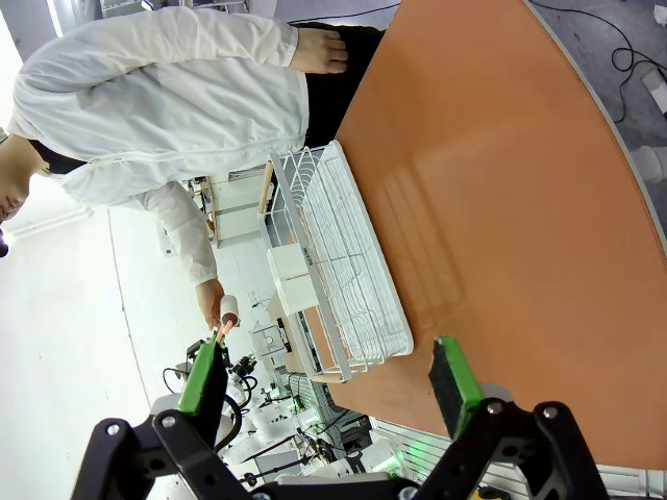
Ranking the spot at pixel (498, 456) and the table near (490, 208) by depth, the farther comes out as the table near (490, 208).
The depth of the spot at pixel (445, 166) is 45.6 centimetres.
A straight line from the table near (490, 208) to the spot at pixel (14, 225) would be 562.5 centimetres long.
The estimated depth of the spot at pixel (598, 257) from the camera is 27.6 centimetres.
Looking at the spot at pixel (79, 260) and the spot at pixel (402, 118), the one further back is the spot at pixel (79, 260).
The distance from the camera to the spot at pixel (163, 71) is 58.1 centimetres.
